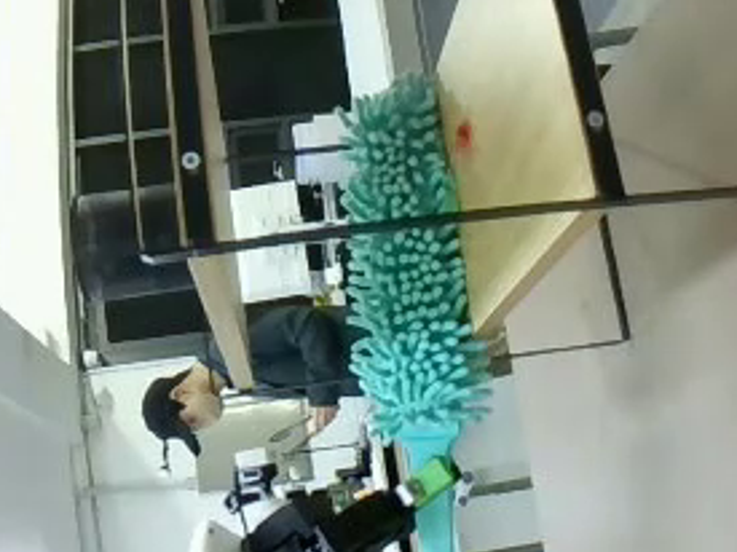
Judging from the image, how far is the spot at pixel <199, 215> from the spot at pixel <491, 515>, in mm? Best guess: 3266 mm.
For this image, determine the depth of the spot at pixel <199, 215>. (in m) Maybe 0.389 m.
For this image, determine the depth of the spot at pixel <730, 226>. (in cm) 61.6 cm or so.
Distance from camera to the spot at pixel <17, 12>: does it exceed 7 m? No
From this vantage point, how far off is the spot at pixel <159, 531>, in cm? That's 520.9 cm.
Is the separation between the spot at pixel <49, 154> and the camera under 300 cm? No
